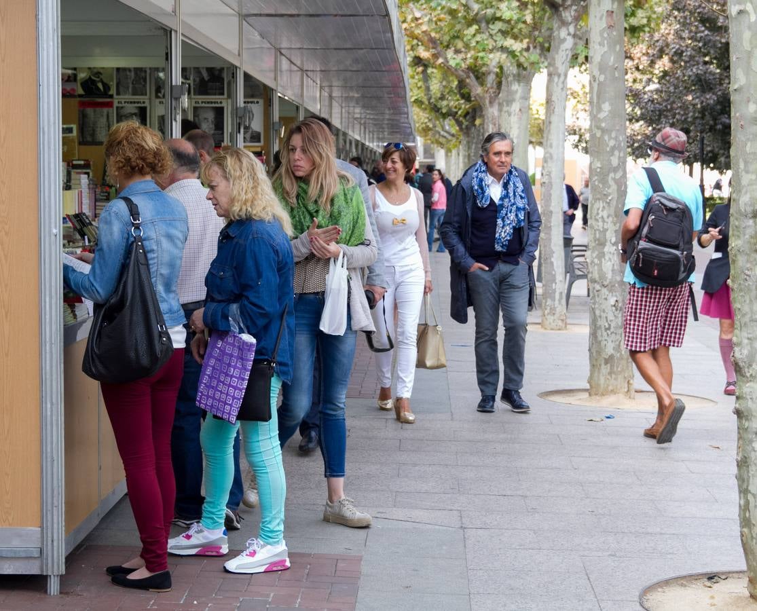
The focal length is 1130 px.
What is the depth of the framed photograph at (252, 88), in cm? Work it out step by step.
Opposite edges: (246, 73), (246, 99)
Physical span ≈ 27.8 cm
Span in pixels = 99 - 73 = 26 px
Distance = focal length · physical span / span in pixels = 1130 · 27.8 / 26 = 1208.2 cm
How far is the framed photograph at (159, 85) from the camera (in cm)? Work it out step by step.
Opposite edges: (159, 68), (158, 98)
Physical span ≈ 25.5 cm
Span in pixels = √((159 - 158)² + (98 - 68)²) = 30 px
Distance = focal length · physical span / span in pixels = 1130 · 25.5 / 30 = 960.5 cm
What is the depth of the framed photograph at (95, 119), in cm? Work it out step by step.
Opposite edges: (95, 99), (95, 145)
Physical span ≈ 38.4 cm
Span in pixels = 145 - 99 = 46 px
Distance = focal length · physical span / span in pixels = 1130 · 38.4 / 46 = 943.3 cm
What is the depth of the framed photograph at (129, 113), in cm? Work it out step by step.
Opposite edges: (115, 111), (147, 111)
Physical span ≈ 27.4 cm
Span in pixels = 147 - 115 = 32 px
Distance = focal length · physical span / span in pixels = 1130 · 27.4 / 32 = 967.6 cm
